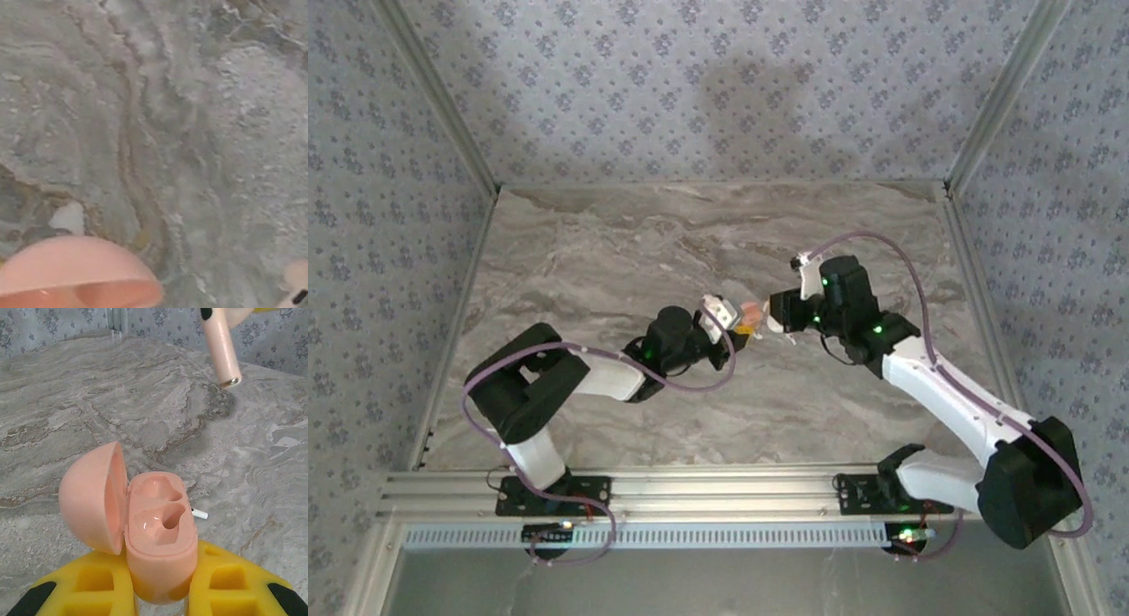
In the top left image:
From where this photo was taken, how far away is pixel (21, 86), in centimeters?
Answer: 36.2
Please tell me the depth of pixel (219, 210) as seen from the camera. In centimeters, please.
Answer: 29.1
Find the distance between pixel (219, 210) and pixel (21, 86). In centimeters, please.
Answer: 14.8
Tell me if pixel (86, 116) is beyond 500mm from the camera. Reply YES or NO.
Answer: NO
